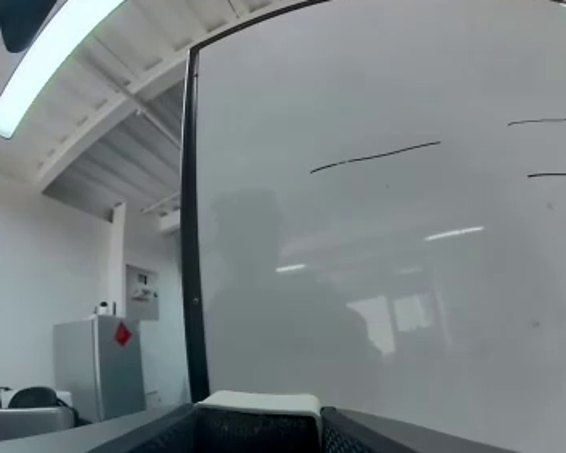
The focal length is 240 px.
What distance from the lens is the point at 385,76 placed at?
0.914 ft

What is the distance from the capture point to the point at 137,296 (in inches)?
104.25

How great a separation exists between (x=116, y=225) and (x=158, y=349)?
1.767 meters

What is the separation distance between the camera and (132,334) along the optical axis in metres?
1.900

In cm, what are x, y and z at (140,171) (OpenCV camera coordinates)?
(-163.9, -71.6, 263.6)

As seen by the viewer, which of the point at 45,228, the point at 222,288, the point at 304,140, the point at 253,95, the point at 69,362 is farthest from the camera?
the point at 45,228

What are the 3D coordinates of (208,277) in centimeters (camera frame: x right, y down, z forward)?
(-7.4, 4.9, 23.0)

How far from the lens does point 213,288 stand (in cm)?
22.4

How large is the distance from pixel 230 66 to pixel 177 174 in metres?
2.777

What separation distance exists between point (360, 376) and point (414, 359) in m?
0.043

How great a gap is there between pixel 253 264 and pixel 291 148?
5.18 inches

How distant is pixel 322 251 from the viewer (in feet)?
0.691

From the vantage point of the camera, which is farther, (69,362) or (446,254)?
(69,362)

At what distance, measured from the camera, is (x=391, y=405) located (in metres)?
0.146

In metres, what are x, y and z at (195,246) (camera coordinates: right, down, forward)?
(-0.092, 0.019, 0.246)

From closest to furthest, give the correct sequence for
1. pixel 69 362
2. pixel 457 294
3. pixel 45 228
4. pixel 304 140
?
pixel 457 294
pixel 304 140
pixel 69 362
pixel 45 228

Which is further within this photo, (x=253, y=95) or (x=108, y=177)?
(x=108, y=177)

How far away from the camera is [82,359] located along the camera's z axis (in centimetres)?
142.9

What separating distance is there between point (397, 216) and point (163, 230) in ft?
12.520

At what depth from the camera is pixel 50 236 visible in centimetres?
202.8

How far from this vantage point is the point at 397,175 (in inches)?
8.73

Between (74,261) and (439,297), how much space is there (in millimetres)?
3238
